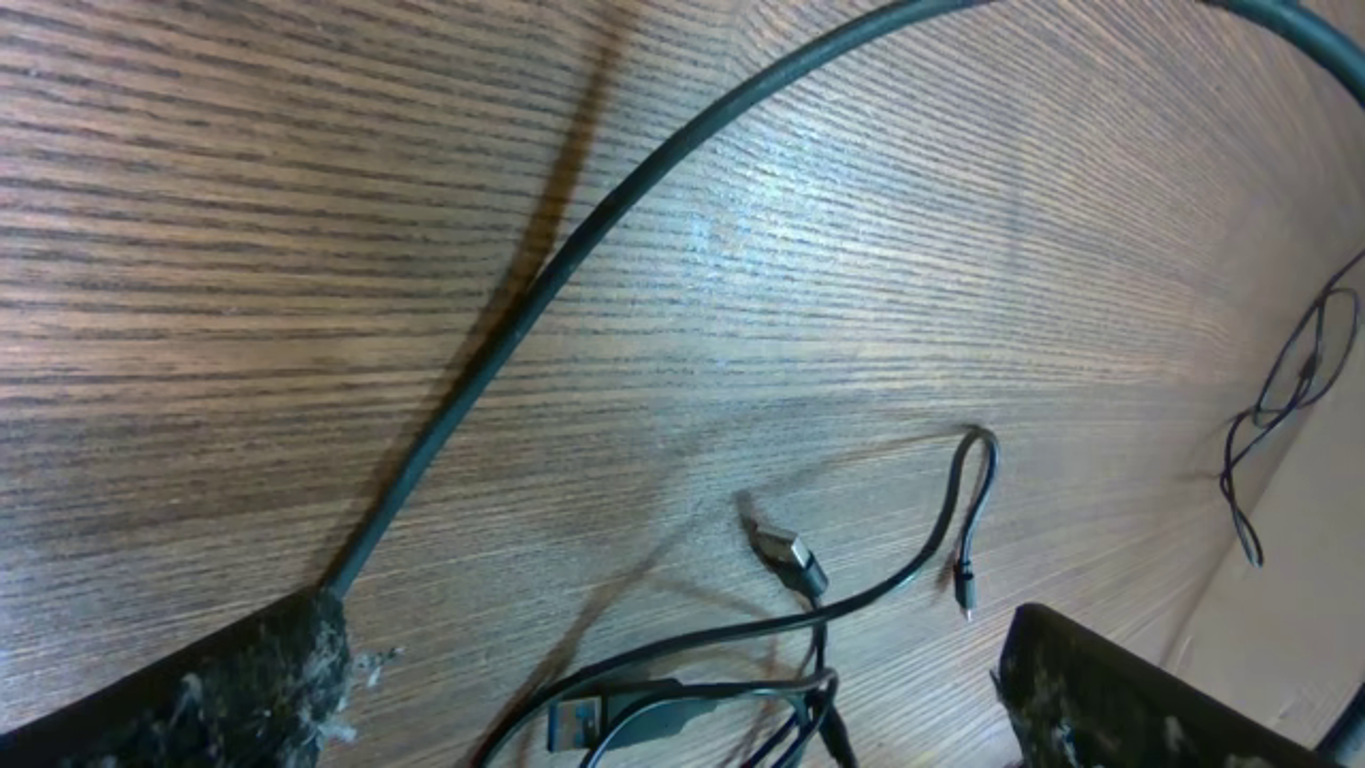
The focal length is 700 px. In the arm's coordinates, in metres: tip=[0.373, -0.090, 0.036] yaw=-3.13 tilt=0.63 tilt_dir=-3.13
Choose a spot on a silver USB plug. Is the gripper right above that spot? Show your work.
Silver USB plug: pixel (790, 560)
Spot straight below the gripper: (522, 464)
Error right in the picture ≈ 0.072 m
Error up in the picture ≈ -0.056 m
Picture right, in the arm's axes = (cos(yaw), sin(yaw)) = (cos(-3.13), sin(-3.13)) = (-1.000, -0.012)
Picture up, in the arm's axes = (-sin(yaw), cos(yaw)) = (0.012, -1.000)
Move = error right × picture right + error up × picture up = 0.072 × (-1.000, -0.012) + (-0.056) × (0.012, -1.000) = (-0.073, 0.055) m
New position = tip + move = (0.373, -0.090) + (-0.073, 0.055) = (0.300, -0.035) m
Length of the move = √((-0.073)² + 0.055²) = 0.091 m
Lined up (within 0.02 m)? 0.091 ≥ 0.02, so no
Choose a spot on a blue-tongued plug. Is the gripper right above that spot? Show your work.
Blue-tongued plug: pixel (576, 724)
Spot straight below the gripper: (522, 464)
Error right in the picture ≈ 0.006 m
Error up in the picture ≈ -0.078 m
Picture right, in the arm's axes = (cos(yaw), sin(yaw)) = (cos(-3.13), sin(-3.13)) = (-1.000, -0.012)
Picture up, in the arm's axes = (-sin(yaw), cos(yaw)) = (0.012, -1.000)
Move = error right × picture right + error up × picture up = 0.006 × (-1.000, -0.012) + (-0.078) × (0.012, -1.000) = (-0.007, 0.078) m
New position = tip + move = (0.373, -0.090) + (-0.007, 0.078) = (0.366, -0.012) m
Length of the move = √((-0.007)² + 0.078²) = 0.078 m
Lined up (within 0.02 m)? 0.078 ≥ 0.02, so no
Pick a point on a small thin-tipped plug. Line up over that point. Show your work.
Small thin-tipped plug: pixel (965, 592)
Spot straight below the gripper: (522, 464)
Error right in the picture ≈ 0.191 m
Error up in the picture ≈ -0.136 m
Picture right, in the arm's axes = (cos(yaw), sin(yaw)) = (cos(-3.13), sin(-3.13)) = (-1.000, -0.012)
Picture up, in the arm's axes = (-sin(yaw), cos(yaw)) = (0.012, -1.000)
Move = error right × picture right + error up × picture up = 0.191 × (-1.000, -0.012) + (-0.136) × (0.012, -1.000) = (-0.193, 0.134) m
New position = tip + move = (0.373, -0.090) + (-0.193, 0.134) = (0.180, 0.044) m
Length of the move = √((-0.193)² + 0.134²) = 0.235 m
Lined up before the move (within 0.02 m)? 0.235 ≥ 0.02, so no
